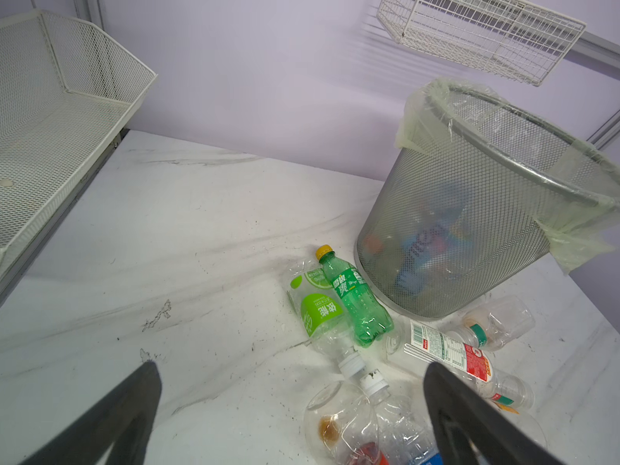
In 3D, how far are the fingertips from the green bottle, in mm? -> 306mm
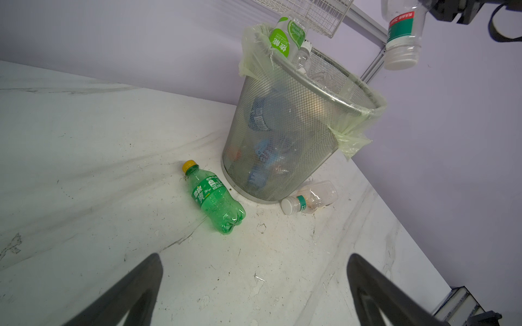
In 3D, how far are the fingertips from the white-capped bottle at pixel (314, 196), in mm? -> 401mm
